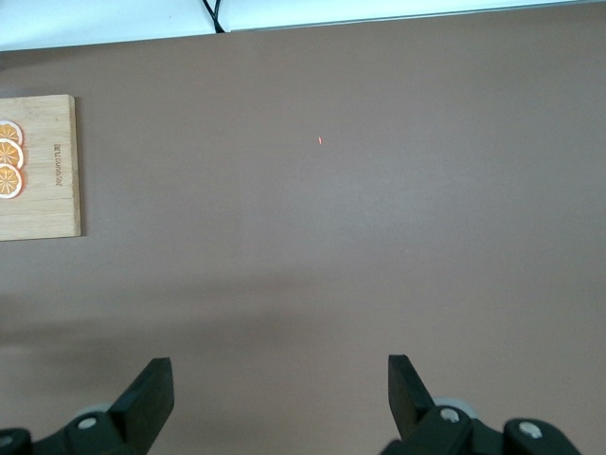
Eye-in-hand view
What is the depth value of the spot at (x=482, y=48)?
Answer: Approximately 59.2 cm.
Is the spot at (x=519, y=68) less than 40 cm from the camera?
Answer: no
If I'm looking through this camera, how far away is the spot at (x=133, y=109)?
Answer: Approximately 61.9 cm.
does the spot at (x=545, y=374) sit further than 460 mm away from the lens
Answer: yes
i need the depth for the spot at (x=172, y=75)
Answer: 61.7 cm or so.
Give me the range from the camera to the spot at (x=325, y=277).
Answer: The camera is 59.8 cm from the spot at (x=325, y=277).
